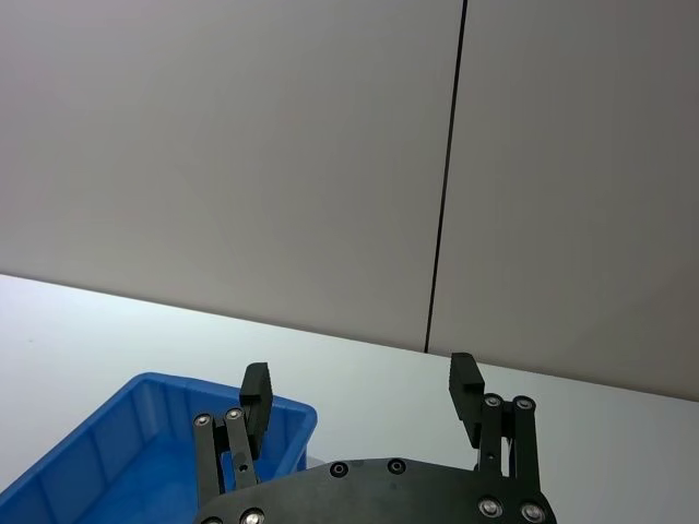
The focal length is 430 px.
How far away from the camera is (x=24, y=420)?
44.6 cm

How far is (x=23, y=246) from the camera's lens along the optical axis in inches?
28.71

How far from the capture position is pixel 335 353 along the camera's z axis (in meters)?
0.568

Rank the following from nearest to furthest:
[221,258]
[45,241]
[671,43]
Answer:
[671,43], [221,258], [45,241]

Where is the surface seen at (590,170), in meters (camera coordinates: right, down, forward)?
(0.252, -0.095, 0.442)

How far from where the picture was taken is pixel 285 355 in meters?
0.560

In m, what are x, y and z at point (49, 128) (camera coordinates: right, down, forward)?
(-0.433, -0.196, 0.620)

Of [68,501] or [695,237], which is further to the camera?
[695,237]

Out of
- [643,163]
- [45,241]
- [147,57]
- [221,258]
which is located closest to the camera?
[643,163]

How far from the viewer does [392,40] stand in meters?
0.450

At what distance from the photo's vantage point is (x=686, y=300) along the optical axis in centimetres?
46.2

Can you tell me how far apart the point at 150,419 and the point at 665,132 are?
56.8cm

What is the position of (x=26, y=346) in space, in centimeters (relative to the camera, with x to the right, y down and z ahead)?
(-42.3, 11.1, 56.2)

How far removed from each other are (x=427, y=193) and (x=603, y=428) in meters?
0.315

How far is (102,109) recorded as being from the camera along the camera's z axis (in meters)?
0.583

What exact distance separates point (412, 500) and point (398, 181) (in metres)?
0.431

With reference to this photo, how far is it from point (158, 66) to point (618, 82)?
0.517 m

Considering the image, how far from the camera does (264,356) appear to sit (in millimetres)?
557

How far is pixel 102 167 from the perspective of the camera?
2.032 feet

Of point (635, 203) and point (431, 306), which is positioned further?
point (431, 306)

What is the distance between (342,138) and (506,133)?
181 mm

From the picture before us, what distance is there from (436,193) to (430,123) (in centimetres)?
7.8

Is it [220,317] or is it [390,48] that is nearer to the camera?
[390,48]
